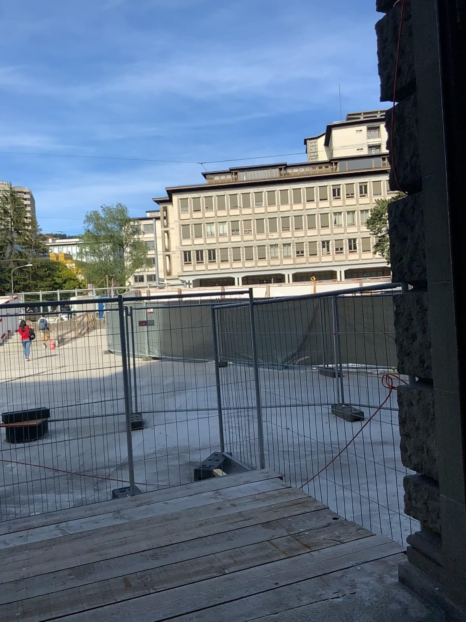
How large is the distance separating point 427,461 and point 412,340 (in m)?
0.62

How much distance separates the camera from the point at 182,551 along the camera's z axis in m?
3.39

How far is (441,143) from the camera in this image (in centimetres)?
218

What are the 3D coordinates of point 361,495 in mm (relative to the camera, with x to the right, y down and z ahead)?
(1201, 1771, 4793)

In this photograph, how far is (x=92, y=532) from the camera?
378cm

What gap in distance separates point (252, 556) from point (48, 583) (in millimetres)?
1242

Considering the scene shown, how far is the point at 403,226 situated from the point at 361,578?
1.98 metres

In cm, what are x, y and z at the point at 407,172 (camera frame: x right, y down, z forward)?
(89, -66, 261)

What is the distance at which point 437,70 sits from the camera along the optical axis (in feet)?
6.86

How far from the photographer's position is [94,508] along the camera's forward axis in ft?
14.0

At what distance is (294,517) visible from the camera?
386 cm

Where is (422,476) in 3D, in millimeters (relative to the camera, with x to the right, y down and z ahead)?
(989, 893, 2689)

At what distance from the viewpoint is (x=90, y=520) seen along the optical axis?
4008mm

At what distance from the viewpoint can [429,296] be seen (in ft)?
8.09

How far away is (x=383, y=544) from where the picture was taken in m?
3.30
